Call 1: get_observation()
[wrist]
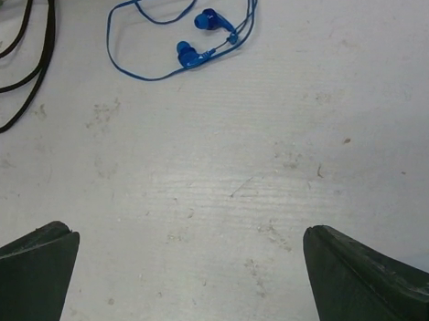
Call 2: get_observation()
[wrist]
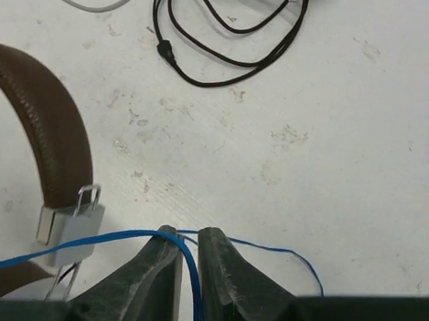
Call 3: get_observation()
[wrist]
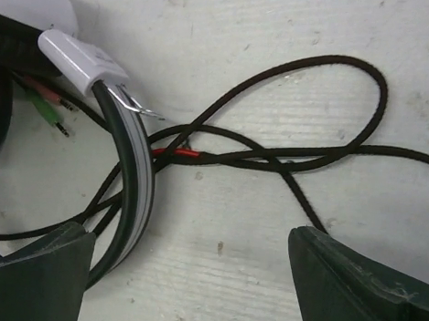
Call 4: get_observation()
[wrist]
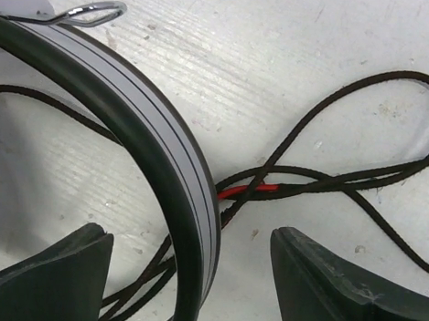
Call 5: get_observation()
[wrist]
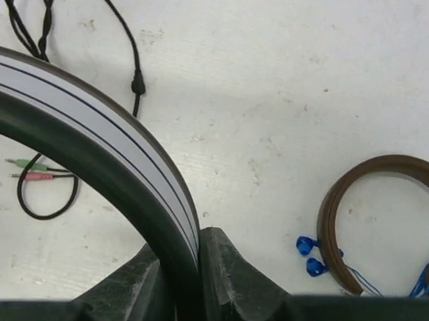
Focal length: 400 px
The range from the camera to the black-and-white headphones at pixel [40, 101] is three inches.
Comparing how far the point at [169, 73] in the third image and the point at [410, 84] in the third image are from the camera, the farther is the point at [169, 73] in the third image.
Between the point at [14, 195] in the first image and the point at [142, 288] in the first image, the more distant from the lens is the point at [14, 195] in the first image.
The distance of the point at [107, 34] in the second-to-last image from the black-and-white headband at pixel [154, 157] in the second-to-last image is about six inches.
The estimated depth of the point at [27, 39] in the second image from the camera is seventeen inches.
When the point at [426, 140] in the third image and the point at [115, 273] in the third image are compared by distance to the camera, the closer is the point at [426, 140] in the third image.
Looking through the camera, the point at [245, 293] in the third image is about nine inches away.
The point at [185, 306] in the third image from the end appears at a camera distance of nine inches.
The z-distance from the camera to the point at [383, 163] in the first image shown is eleven inches.
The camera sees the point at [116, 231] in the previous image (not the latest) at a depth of nine inches.
